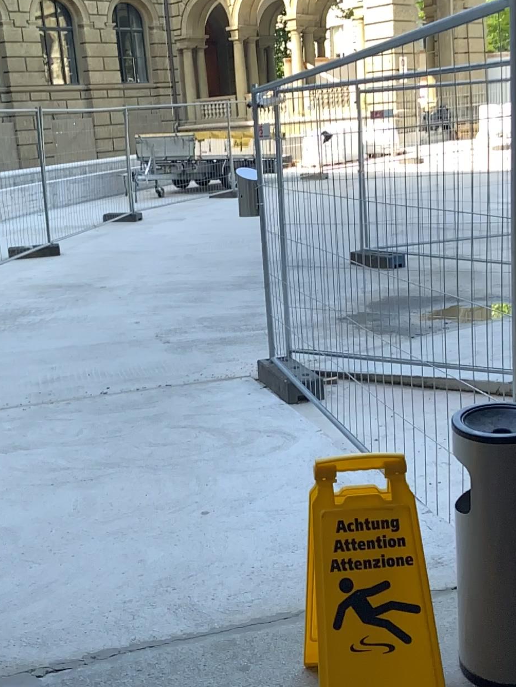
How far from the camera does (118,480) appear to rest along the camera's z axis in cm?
385

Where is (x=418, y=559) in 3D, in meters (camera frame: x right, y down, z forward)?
(0.34, 0.46, 1.91)

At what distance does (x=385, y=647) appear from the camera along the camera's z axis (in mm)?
1883

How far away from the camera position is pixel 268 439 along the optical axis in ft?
14.1

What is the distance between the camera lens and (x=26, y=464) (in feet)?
14.0

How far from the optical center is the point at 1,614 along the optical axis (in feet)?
8.63

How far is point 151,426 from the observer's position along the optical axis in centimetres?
478

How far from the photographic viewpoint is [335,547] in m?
1.91

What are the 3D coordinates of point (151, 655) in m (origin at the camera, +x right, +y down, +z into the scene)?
(-0.27, 0.80, 2.32)

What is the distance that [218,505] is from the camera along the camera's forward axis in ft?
11.2

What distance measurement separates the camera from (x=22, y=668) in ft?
7.59

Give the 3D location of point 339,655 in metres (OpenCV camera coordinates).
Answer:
(0.17, 0.64, 1.86)
